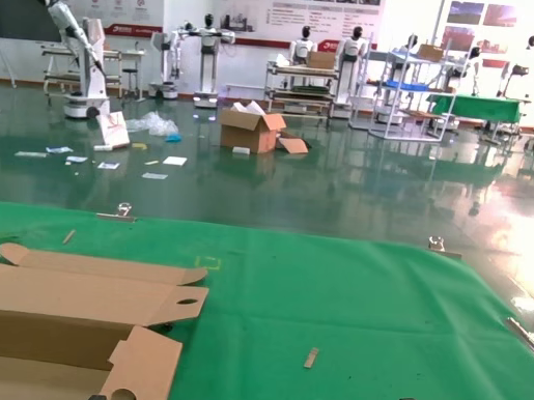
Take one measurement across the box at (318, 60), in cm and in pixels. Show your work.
Physical size ≈ 35.0 cm
Endpoints: (307, 60), (335, 60)
Size in the image = 335 − 307 = 28 px
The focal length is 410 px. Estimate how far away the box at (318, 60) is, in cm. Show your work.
Distance = focal length × physical size ÷ size in the image = 410 × 35.0 ÷ 28 = 512.5 cm
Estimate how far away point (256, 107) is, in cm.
404.9
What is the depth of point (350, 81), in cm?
521.2
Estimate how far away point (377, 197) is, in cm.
317.9
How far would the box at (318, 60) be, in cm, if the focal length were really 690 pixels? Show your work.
Distance = focal length × physical size ÷ size in the image = 690 × 35.0 ÷ 28 = 862.5 cm
